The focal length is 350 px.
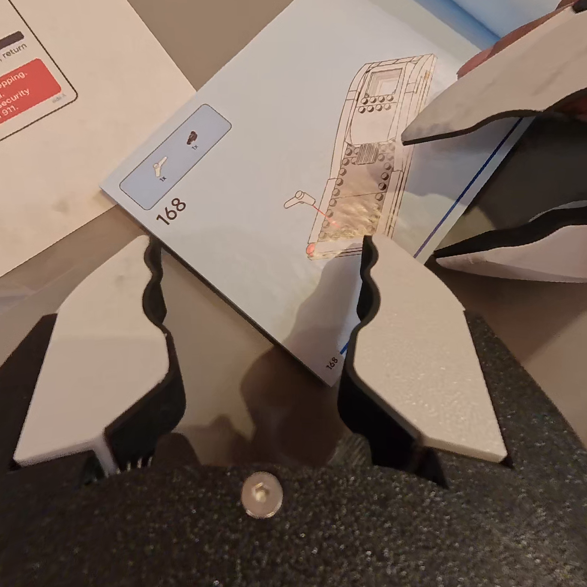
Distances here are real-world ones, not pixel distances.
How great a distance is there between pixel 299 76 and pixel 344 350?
0.417 ft

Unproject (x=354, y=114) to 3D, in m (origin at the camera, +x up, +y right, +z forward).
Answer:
(0.086, 0.028, 0.157)

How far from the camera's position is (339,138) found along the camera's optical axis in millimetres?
155

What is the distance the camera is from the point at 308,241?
0.15 meters

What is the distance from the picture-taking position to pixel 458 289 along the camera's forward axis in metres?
0.16

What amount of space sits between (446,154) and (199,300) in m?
0.13

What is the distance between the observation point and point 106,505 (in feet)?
0.16

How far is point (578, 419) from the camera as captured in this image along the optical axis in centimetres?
16.8

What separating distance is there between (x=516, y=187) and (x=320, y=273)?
107 millimetres

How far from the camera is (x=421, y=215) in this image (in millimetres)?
159

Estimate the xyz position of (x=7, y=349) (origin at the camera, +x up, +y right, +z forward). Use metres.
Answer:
(-0.021, -0.112, 0.128)

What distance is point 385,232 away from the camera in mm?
156

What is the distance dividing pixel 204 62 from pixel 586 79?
144mm

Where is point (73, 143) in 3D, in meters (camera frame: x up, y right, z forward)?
(0.067, -0.097, 0.137)

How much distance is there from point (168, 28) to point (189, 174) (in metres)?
0.08

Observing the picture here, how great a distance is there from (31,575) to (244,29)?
199 mm

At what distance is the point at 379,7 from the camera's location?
16.4 centimetres

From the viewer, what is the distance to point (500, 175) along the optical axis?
0.17 m
